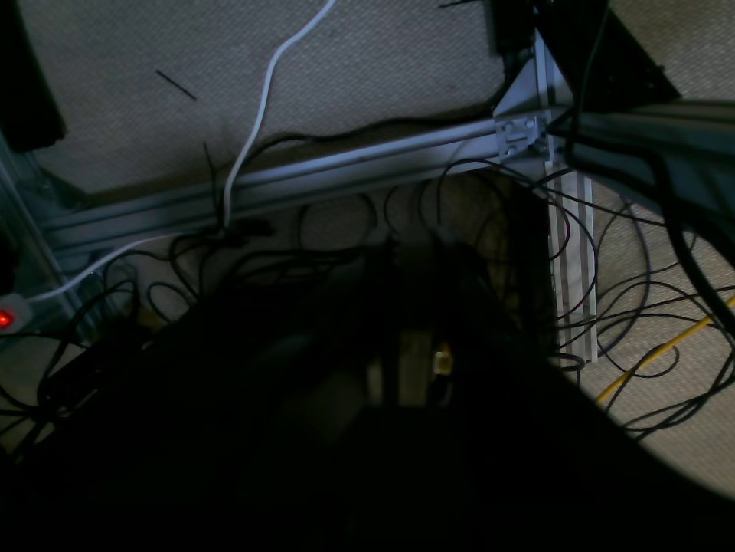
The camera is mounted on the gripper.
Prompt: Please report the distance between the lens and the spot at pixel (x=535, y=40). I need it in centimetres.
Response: Roughly 46.9cm from the viewpoint.

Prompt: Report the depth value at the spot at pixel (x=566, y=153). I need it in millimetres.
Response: Its depth is about 334mm.

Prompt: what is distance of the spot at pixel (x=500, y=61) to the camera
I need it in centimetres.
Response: Roughly 53.6cm from the viewpoint.

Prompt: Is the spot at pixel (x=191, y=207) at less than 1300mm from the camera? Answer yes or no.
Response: Yes.

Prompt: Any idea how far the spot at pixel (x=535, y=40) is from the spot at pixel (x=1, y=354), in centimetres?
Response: My estimate is 84.8cm.

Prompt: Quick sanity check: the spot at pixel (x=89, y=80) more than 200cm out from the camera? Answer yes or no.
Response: No.

